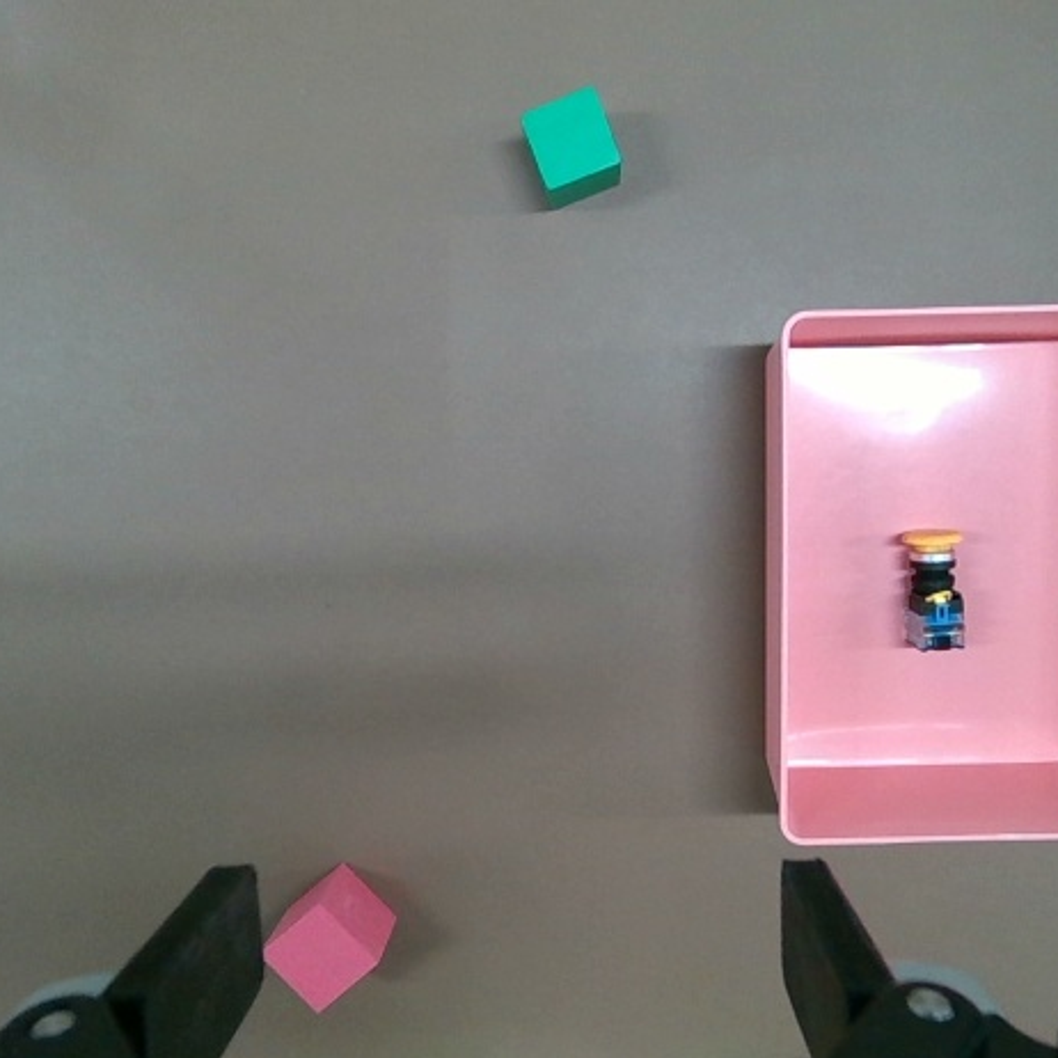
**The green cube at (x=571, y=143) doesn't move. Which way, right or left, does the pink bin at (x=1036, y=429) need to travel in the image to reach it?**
Left

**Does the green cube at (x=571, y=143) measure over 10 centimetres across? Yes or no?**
No

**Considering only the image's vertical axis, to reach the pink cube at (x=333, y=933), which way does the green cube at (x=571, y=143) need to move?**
Down

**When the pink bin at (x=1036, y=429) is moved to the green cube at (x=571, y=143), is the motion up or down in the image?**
Up

